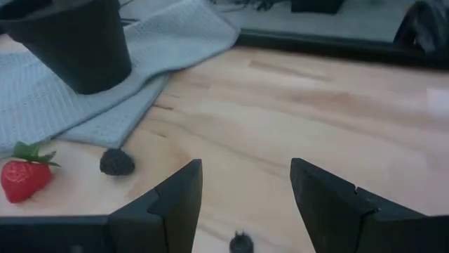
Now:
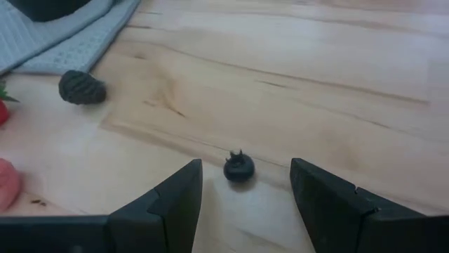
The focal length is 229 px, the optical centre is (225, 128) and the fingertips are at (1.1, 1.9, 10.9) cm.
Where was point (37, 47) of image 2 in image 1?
[79, 118]
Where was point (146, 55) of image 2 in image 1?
[168, 134]
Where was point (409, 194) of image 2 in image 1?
out of view
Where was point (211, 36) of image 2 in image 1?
[221, 122]
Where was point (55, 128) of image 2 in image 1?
[89, 194]
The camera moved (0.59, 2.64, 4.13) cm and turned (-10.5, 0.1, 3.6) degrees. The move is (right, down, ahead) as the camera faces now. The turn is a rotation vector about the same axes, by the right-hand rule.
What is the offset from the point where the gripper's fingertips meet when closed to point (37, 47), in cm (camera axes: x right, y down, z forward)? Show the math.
Same point in image 1: (79, 118)
Lens distortion: small
With the camera's turn undone = (79, 118) rotated by (10.5, -0.1, -3.6) degrees = (74, 85)
Shift in y = 85 - 47 = 38 px
Pixels from centre = 85 - 128 = -43 px
Depth = (focal length * move down - pixels from centre * move ahead) / shift = (229 * 2.64 - (-43) * 4.13) / 38 = (604.56 - (-177.59)) / 38 = 782.15 / 38 = 20.6 cm
Right of the camera: about -17.1 cm
Down from the camera: about -7.3 cm
From the fingertips = (right, down, depth) - fingertips = (-17.1, -7.3, 20.6) - (1.1, 1.9, 10.9) = (-18.2, -9.2, 9.7) cm
Between the fingers? no
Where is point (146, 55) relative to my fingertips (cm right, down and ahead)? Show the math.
Same point in image 1: (168, 134)
Lens distortion: small
With the camera's turn undone = (168, 134) rotated by (10.5, -0.1, -3.6) degrees = (166, 95)
Shift in y = 95 - 55 = 40 px
Pixels from centre = 95 - 128 = -33 px
Depth = (focal length * move down - pixels from centre * move ahead) / shift = (229 * 2.64 - (-33) * 4.13) / 40 = (604.56 - (-136.29)) / 40 = 740.85 / 40 = 18.5 cm
Right of the camera = (x - centre x) * depth / focal length = (146 - 225) * 18.5 / 229 = -6.4 cm
Down from the camera = (y - centre y) * depth / focal length = (55 - 128) * 18.5 / 229 = -5.9 cm
From the fingertips = (right, down, depth) - fingertips = (-6.4, -5.9, 18.5) - (1.1, 1.9, 10.9) = (-7.5, -7.8, 7.6) cm
Between the fingers? no
